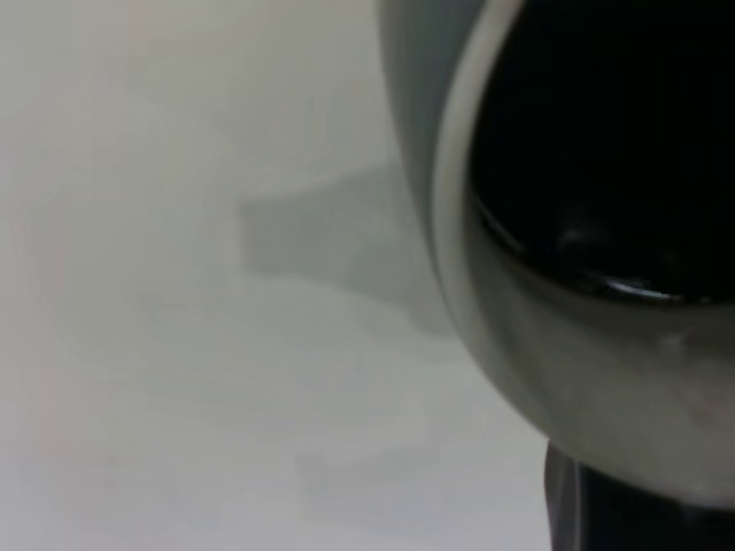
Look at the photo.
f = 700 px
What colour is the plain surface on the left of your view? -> Pale grey or off-white
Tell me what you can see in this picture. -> A rounded grey object with a pale rim and a glossy black interior fills the right side, in front of a plain, pale surface with faint shadows, with something dark at the bottom right.
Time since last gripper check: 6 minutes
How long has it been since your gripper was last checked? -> It has been 6 minutes since the last gripper check.
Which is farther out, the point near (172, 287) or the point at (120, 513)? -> The point at (120, 513).
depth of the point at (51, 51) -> 17.4 centimeters.
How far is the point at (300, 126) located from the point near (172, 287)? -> 6.9 centimeters.
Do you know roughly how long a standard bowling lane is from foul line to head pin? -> About 18 metres (60 feet)
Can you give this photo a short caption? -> Rounded grey object, dark inside, close up
